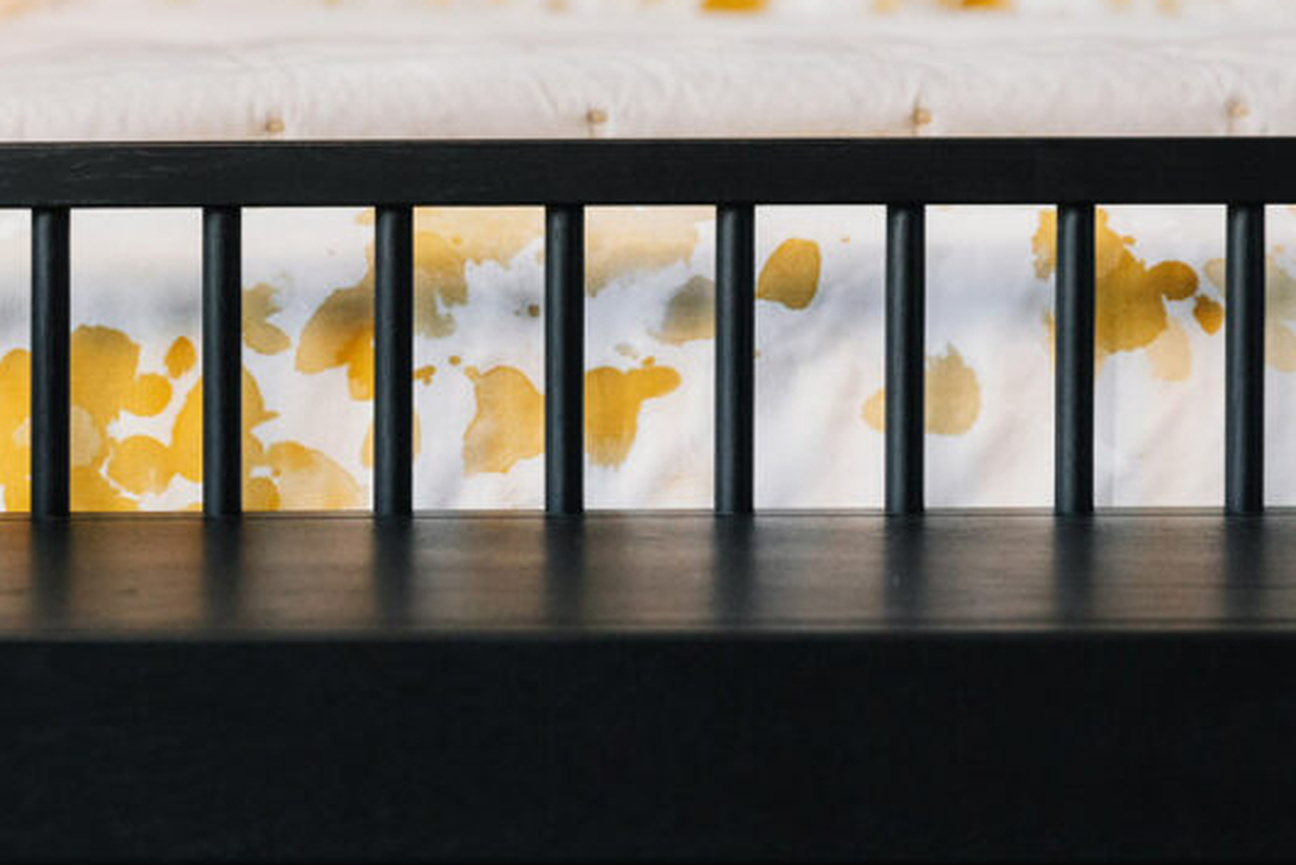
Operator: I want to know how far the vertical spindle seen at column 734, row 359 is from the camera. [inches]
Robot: The depth is 71.8 inches.
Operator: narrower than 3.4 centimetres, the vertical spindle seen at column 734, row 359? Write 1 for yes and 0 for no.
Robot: 1
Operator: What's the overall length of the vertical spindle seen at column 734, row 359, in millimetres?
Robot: Estimated 150 millimetres.
